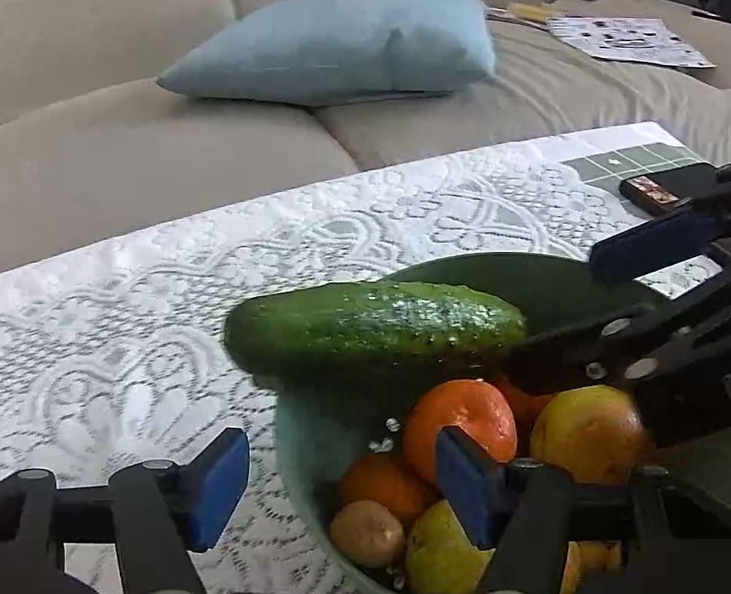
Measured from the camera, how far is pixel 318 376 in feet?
0.70

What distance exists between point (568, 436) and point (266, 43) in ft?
2.15

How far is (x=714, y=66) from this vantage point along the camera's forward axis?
890 mm

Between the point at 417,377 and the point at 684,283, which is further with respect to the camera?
the point at 684,283

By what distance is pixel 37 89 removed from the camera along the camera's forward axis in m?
0.97

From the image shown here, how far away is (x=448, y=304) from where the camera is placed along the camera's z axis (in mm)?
243

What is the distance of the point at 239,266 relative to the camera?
0.44 metres

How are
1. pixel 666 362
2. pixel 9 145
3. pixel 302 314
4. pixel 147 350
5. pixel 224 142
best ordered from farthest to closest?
pixel 9 145, pixel 224 142, pixel 147 350, pixel 302 314, pixel 666 362

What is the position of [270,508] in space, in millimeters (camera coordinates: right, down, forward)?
(-47, 105, 266)

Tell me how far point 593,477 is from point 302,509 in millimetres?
121

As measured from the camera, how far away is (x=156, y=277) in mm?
438

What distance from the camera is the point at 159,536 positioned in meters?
0.08

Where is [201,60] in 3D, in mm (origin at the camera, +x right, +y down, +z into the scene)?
(-220, -322, 704)

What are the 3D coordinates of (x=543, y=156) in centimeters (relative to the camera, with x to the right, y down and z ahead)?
(19.1, -15.1, 57.9)

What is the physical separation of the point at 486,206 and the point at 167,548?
1.504 ft

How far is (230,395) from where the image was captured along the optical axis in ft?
1.08

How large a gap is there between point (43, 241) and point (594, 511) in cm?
56.6

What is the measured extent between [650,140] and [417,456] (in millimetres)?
578

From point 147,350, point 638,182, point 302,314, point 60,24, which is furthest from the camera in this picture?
point 60,24

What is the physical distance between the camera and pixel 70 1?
955mm

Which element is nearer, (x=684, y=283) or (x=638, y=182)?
(x=684, y=283)

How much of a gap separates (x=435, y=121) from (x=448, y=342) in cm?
50.1

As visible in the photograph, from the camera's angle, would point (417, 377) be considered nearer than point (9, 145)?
Yes
